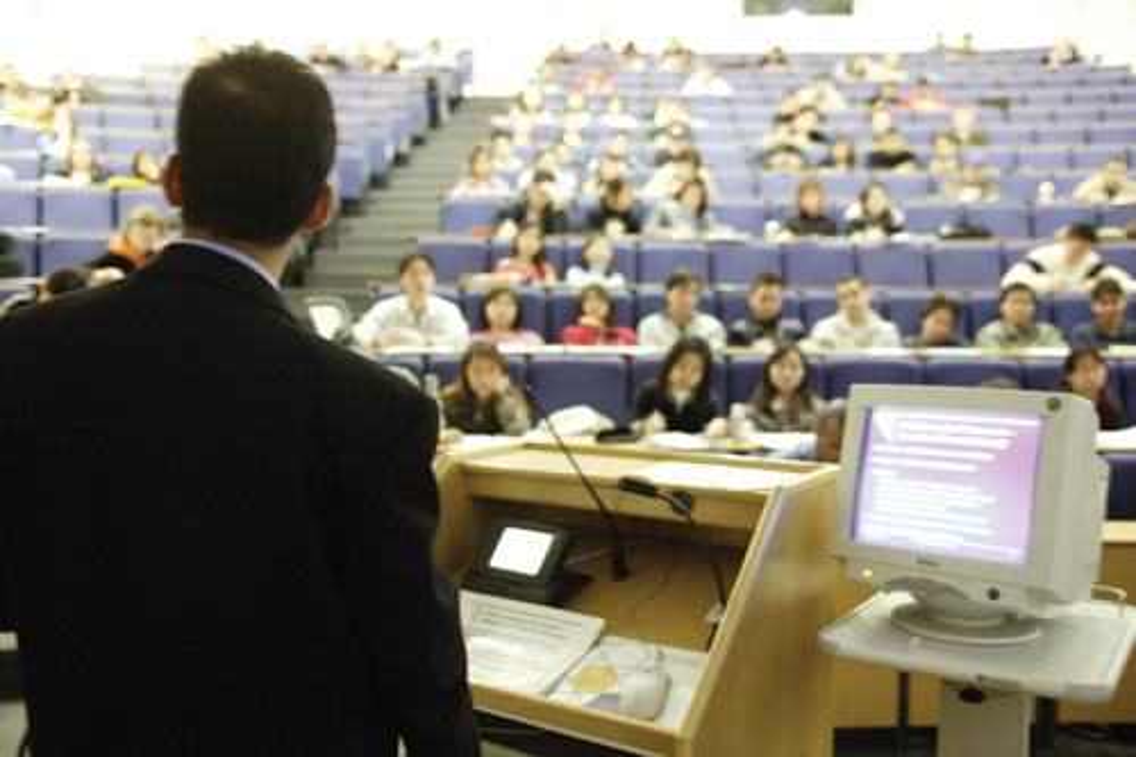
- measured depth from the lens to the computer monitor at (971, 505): 261 cm
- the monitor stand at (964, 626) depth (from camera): 265 cm
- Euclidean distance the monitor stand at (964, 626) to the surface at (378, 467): 126 cm
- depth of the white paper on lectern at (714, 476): 272 cm
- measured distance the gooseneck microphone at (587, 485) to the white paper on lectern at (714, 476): 23 cm
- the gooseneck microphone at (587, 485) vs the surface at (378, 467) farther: the gooseneck microphone at (587, 485)
